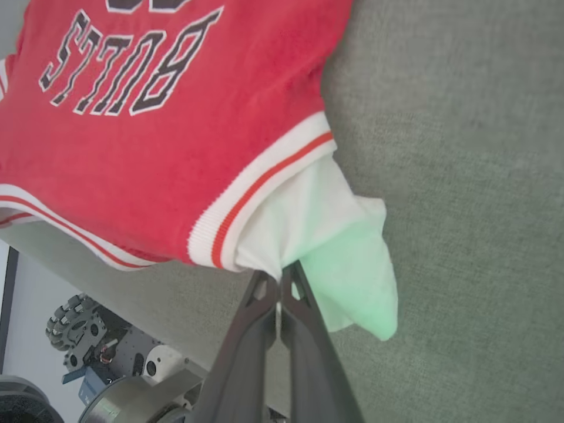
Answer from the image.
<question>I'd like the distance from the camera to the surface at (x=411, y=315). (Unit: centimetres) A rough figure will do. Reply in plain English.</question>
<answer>Looking through the camera, the surface at (x=411, y=315) is about 15 cm away.</answer>
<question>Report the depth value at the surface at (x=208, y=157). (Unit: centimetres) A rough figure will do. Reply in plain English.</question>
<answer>The distance from the camera to the surface at (x=208, y=157) comes out to 13 cm.</answer>
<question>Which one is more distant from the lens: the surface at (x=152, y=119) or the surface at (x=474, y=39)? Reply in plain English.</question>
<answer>Between the surface at (x=152, y=119) and the surface at (x=474, y=39), the more distant from the lens is the surface at (x=152, y=119).</answer>
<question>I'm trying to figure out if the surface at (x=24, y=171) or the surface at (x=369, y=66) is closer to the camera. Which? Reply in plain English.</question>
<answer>In this photo, of the surface at (x=24, y=171) and the surface at (x=369, y=66), the one closer to the camera is the surface at (x=369, y=66).</answer>
